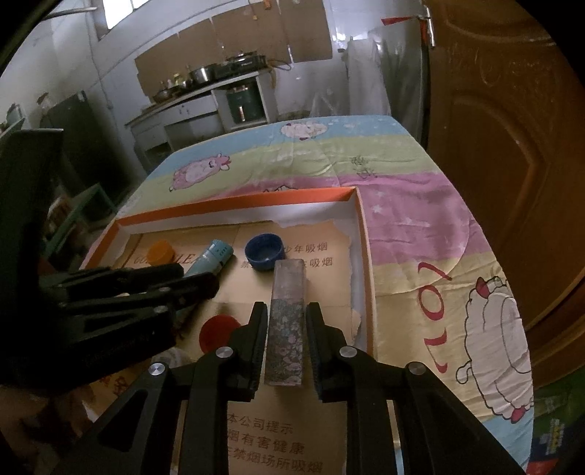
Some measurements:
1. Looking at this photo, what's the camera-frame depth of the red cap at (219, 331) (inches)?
Roughly 5.2 in from the viewpoint.
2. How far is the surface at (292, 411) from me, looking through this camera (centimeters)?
Looks like 10.4 cm.
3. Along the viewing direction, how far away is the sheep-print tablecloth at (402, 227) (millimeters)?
Close to 179 mm.
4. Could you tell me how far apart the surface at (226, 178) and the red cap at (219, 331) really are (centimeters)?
My estimate is 23.0 cm.
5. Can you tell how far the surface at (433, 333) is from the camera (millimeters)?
Approximately 117 mm.
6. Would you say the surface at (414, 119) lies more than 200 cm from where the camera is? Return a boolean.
False
